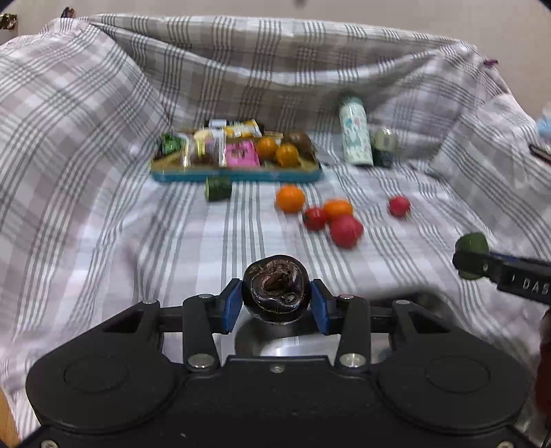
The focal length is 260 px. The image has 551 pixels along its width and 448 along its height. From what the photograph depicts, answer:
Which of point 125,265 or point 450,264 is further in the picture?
point 450,264

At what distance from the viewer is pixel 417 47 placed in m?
0.469

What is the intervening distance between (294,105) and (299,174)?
253 millimetres

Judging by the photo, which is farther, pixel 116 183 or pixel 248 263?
pixel 116 183

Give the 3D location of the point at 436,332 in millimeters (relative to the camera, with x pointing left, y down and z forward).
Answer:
(-55, 37, 71)

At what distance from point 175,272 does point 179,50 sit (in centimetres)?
46.6

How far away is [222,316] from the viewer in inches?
3.84

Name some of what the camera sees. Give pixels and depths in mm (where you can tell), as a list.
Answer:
- tray (238, 176)
- dark wrinkled round fruit (276, 293): 136 mm
- bottle (355, 135): 539 mm
- cloth (103, 207): 321 mm
- can (385, 146): 556 mm

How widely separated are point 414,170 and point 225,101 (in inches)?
19.89

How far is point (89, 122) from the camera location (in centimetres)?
30.2

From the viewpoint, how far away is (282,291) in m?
0.137

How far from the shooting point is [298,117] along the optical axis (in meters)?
0.604

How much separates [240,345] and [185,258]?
0.407 feet

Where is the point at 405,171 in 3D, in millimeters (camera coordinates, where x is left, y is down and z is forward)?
(-318, -131, 577)

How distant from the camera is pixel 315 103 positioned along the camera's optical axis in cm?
57.7

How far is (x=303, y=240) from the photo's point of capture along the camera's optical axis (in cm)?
32.5

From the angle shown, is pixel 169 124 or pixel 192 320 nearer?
pixel 192 320

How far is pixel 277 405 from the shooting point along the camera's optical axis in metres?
0.046
